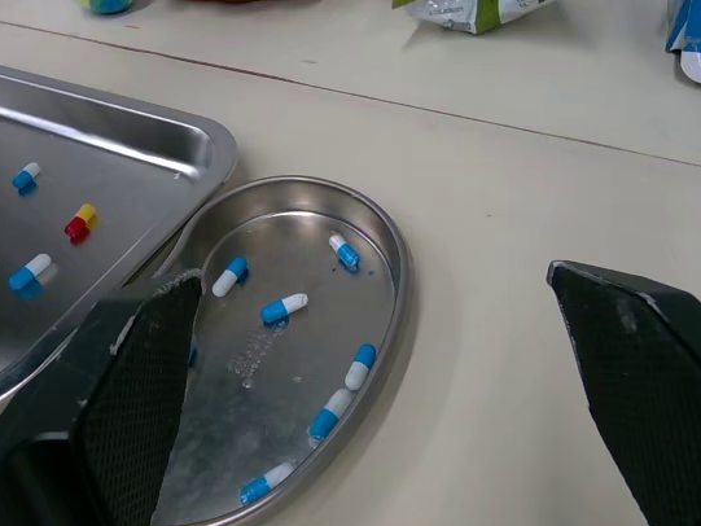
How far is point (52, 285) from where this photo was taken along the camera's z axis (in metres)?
0.244

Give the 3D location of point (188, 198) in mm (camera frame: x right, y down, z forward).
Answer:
(-82, -32, 252)

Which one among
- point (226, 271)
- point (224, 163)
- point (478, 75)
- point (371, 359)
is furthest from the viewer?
point (478, 75)

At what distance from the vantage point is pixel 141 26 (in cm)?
43.5

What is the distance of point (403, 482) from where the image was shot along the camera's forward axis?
0.564ft

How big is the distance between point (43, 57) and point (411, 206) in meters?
0.348

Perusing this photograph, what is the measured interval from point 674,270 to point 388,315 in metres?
0.133

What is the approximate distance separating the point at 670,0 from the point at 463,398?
389mm

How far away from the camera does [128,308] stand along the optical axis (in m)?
0.072

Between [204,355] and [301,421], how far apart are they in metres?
0.053

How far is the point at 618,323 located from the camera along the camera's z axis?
8.1 centimetres

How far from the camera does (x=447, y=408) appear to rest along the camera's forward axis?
190 millimetres

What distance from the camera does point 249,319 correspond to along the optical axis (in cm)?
22.5

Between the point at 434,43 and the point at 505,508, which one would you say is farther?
the point at 434,43

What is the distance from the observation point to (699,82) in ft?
1.072

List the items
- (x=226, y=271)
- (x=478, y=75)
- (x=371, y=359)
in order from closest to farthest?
1. (x=371, y=359)
2. (x=226, y=271)
3. (x=478, y=75)

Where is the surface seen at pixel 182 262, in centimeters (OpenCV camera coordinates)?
(-7.8, 0.0, 23.0)

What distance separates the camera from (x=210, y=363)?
21.1 centimetres

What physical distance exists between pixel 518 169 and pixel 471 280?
0.091 metres

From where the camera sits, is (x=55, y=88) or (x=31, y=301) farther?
(x=55, y=88)

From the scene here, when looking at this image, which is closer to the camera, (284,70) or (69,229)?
(69,229)

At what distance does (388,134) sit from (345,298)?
0.128m

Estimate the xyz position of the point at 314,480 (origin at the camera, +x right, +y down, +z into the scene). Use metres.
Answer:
(-0.013, 0.074, 0.173)
